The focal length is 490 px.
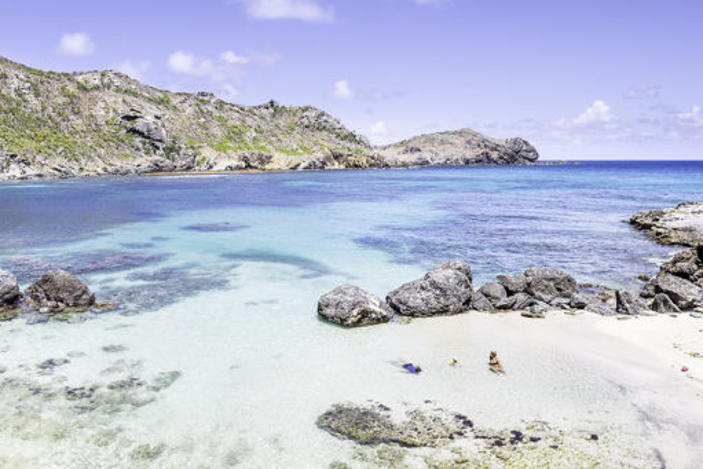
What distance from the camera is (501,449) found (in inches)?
440

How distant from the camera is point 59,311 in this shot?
17.8 meters

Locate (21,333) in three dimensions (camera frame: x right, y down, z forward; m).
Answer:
(-11.70, 3.51, 15.53)

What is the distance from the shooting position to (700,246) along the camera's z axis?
1060 inches

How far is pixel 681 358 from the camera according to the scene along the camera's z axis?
16756 millimetres

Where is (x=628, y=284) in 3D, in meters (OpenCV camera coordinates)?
(13.26, 2.46, 26.46)

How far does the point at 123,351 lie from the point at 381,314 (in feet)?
31.0

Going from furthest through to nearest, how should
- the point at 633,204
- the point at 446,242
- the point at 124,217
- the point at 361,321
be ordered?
1. the point at 633,204
2. the point at 124,217
3. the point at 446,242
4. the point at 361,321

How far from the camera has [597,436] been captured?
11980mm

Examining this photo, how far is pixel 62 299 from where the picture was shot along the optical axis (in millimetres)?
18330

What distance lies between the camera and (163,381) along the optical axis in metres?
13.2

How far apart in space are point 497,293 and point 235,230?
80.0ft

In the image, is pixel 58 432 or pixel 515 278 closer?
pixel 58 432

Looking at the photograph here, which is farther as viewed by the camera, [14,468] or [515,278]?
[515,278]

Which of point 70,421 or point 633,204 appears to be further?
point 633,204

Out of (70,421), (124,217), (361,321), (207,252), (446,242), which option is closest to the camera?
(70,421)

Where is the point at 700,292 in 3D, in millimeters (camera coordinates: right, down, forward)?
(14086, 2397, 22639)

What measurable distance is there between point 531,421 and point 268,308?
11146mm

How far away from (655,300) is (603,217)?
114 feet

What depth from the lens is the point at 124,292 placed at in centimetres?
2103

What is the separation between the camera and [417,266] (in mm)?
28771

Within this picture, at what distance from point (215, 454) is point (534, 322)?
13485 millimetres

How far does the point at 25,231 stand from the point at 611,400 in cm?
3881
